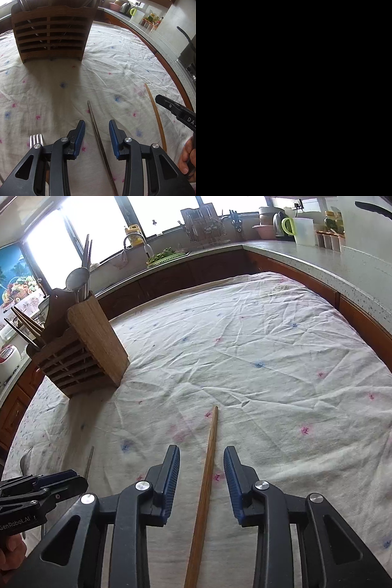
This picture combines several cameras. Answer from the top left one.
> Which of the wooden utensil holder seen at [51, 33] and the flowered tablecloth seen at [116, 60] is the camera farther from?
flowered tablecloth
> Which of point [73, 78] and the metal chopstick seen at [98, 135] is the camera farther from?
point [73, 78]
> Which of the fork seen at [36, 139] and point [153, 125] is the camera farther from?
point [153, 125]
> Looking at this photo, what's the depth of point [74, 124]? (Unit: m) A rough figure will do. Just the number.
0.12
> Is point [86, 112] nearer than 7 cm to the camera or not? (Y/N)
N
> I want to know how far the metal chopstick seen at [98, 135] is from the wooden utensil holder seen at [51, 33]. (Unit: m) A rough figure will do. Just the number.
0.19
